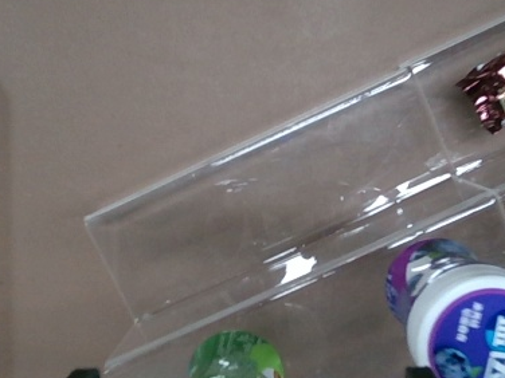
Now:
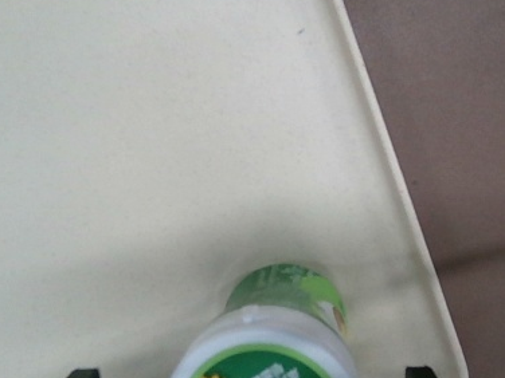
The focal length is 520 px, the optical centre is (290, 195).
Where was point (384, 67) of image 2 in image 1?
[3, 219]
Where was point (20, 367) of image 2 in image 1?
out of view
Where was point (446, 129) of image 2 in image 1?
[24, 264]
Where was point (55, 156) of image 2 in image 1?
out of view
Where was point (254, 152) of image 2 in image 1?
out of view
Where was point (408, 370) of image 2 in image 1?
on the gripper
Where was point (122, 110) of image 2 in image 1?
out of view
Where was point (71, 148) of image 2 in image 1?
out of view
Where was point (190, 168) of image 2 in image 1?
out of view
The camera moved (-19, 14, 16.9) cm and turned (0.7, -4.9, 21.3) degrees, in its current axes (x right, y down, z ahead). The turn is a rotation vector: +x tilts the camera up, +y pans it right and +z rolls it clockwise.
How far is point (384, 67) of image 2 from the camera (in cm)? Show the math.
Match in image 1: (3, 219)
Lens distortion: small
With the camera's turn undone = (3, 219) rotated by (-0.7, 4.9, -21.3) degrees = (85, 315)
Parallax in x = 85 - 384 = -299 px
Pixels from centre = 85 - 290 = -205 px
Depth = (focal length × move right - pixels from centre × move ahead) / parallax = (520 × (-19) - (-205) × 16.9) / (-299) = (-9880 - (-3464.5)) / (-299) = -6415.5 / (-299) = 21.5 cm
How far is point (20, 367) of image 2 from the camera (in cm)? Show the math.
Match in image 1: out of view, so can't triangulate
Estimated depth ≈ 23.0 cm
